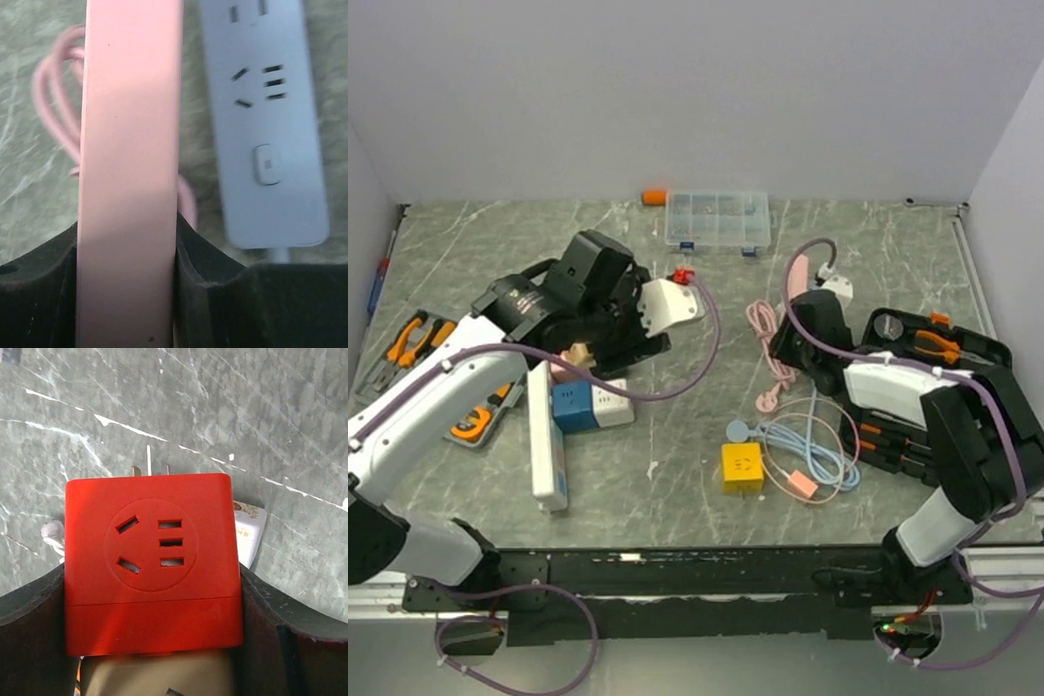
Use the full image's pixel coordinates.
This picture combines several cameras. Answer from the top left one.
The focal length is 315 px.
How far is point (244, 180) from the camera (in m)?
0.144
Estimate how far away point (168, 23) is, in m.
0.093
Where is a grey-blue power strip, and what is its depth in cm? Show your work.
Position in the image: (265, 124)
Endpoints: (214, 127), (316, 116)
Size in pixels = √((316 - 214)² + (127 - 116)²) = 103 px
Actual size ≈ 4.4 cm
Depth = focal length · actual size / size in pixels = 315 · 4.4 / 103 = 13.5 cm
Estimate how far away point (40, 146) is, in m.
0.216
